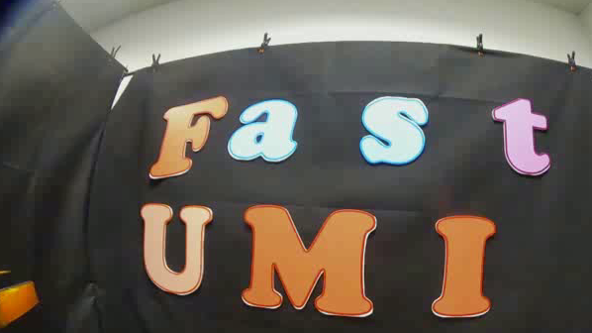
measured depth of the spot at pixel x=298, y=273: 0.78 m
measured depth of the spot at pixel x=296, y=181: 0.88 m
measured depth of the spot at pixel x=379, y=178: 0.83 m
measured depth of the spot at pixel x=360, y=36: 1.58 m
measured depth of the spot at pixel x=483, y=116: 0.82 m
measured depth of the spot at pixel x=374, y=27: 1.59 m
